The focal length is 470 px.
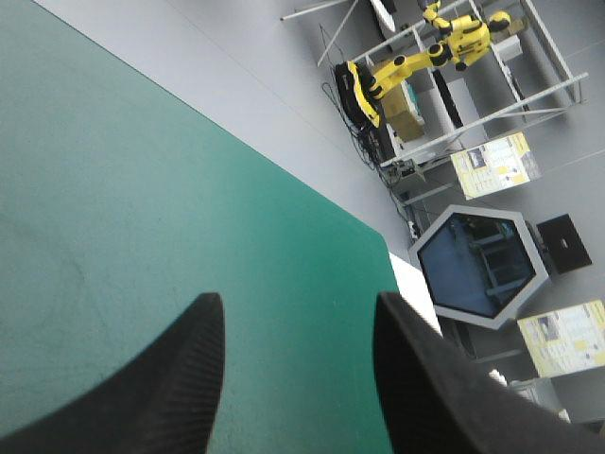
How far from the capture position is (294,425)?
502 millimetres

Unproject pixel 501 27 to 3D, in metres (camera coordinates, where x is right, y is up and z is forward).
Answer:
(1.647, 1.432, 3.842)

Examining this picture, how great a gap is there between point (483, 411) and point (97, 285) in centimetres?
35.1

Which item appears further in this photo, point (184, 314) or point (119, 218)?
point (119, 218)

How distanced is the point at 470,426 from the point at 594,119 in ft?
14.05

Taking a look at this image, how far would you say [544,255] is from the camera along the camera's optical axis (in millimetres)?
3450

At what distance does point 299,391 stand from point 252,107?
6.761 ft

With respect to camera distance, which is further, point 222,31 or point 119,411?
point 222,31

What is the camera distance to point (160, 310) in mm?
409

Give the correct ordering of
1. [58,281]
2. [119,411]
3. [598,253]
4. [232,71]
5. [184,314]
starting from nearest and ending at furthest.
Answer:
[119,411], [184,314], [58,281], [232,71], [598,253]

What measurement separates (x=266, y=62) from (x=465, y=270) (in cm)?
206.3

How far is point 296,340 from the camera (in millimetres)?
569

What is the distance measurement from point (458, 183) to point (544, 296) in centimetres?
112.2

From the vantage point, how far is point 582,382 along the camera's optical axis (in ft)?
10.11

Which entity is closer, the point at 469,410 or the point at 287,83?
the point at 469,410

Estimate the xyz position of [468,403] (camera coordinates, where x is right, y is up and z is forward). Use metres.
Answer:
(0.025, -0.030, 0.071)

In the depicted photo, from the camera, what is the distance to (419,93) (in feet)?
14.46

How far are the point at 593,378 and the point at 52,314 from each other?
359.3 centimetres

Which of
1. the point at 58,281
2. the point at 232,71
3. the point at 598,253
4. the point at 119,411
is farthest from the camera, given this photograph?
the point at 598,253

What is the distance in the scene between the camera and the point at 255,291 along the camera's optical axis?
53.8 centimetres

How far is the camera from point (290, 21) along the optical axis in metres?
3.54

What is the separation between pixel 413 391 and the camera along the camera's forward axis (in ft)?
0.28

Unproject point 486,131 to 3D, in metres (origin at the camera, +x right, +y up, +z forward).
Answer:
(1.600, 0.613, 4.020)
